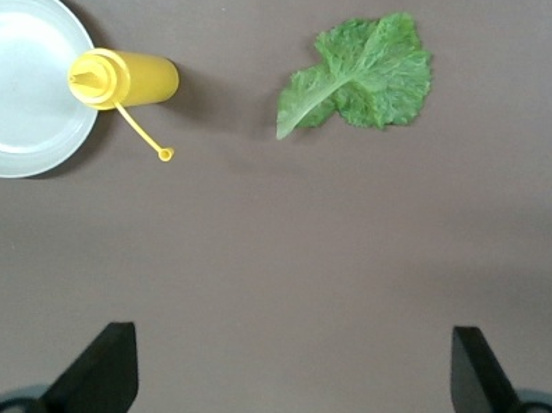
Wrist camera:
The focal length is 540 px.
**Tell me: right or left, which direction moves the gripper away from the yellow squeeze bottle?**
right

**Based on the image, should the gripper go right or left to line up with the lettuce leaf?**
right

